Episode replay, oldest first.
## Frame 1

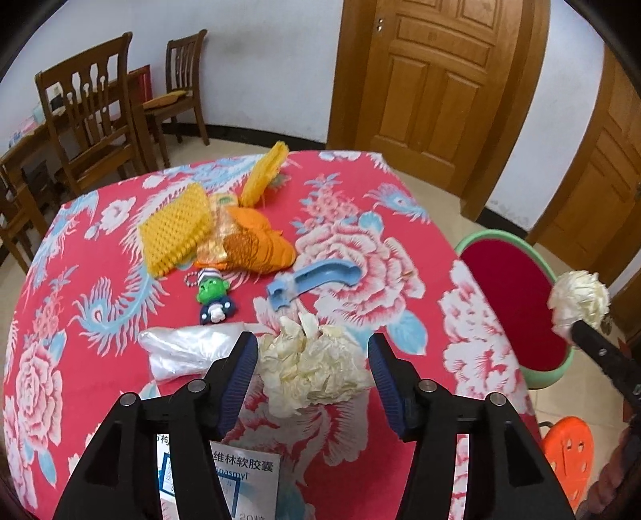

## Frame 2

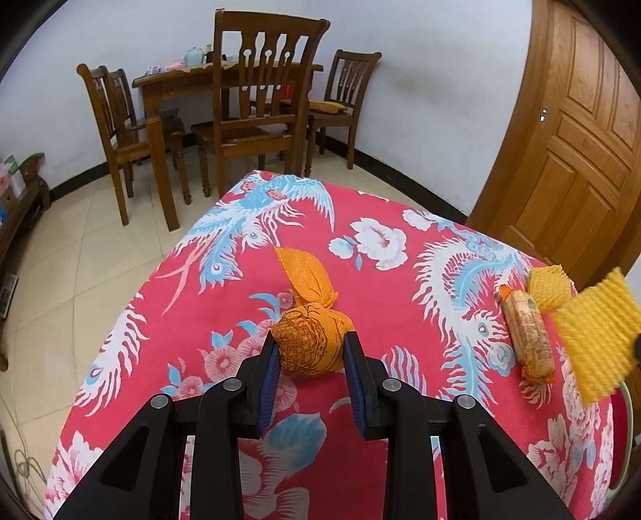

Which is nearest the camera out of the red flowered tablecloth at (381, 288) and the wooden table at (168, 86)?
The red flowered tablecloth is closer to the camera.
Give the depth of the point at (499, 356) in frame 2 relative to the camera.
Roughly 0.157 metres from the viewpoint.
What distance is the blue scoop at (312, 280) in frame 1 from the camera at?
About 0.201 metres from the camera.
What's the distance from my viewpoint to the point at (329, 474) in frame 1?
About 0.116 metres from the camera.
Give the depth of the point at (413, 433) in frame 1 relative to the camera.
Roughly 0.062 metres from the viewpoint.
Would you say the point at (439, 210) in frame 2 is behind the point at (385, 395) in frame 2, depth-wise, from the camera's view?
yes
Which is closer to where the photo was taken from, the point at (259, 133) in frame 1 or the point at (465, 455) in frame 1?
Looks like the point at (465, 455) in frame 1.
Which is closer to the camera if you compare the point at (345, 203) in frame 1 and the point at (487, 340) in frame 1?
The point at (487, 340) in frame 1.
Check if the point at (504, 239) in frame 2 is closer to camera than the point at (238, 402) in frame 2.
no
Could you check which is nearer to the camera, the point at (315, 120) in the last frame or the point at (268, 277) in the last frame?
the point at (268, 277) in the last frame
